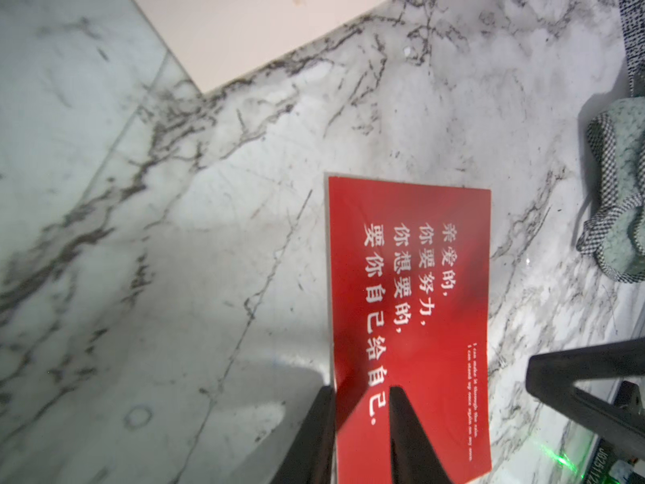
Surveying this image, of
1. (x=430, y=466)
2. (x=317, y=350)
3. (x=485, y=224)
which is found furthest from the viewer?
(x=485, y=224)

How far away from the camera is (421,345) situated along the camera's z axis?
102 millimetres

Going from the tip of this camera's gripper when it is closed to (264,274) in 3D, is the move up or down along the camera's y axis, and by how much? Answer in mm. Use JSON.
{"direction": "up", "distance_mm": 43}

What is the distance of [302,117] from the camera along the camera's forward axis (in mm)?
80

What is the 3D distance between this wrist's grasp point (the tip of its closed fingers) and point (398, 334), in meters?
0.03

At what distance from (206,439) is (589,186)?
242 mm

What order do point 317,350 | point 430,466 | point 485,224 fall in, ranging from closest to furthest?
point 430,466, point 317,350, point 485,224

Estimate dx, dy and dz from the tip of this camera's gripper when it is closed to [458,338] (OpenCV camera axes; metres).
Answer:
(0.047, -0.012, 0.018)

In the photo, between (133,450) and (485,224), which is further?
(485,224)

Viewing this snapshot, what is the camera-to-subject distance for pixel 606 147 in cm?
15.4

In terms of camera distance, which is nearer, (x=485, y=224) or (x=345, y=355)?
(x=345, y=355)

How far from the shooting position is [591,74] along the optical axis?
153mm

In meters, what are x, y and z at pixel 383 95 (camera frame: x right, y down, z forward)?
(0.021, -0.046, 0.090)

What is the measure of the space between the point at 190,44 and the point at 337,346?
0.09 m

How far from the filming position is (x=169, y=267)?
69 millimetres

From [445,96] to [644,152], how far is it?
179 millimetres

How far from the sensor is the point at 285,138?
78 mm

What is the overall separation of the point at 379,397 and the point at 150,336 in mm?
73

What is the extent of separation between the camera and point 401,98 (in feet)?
0.31

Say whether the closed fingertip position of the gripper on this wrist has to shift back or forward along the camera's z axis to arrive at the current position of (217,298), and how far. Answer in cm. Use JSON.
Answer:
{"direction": "back", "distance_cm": 2.0}

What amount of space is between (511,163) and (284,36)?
0.12 m

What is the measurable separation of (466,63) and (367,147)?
6.2cm

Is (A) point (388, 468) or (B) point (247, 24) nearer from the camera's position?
(B) point (247, 24)

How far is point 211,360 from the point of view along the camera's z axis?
0.242ft

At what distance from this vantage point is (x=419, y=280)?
0.327 ft

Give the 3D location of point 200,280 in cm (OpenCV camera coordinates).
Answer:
(-3.0, 0.9, 7.2)

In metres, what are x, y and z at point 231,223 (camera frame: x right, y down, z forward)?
(-0.023, -0.004, 0.074)
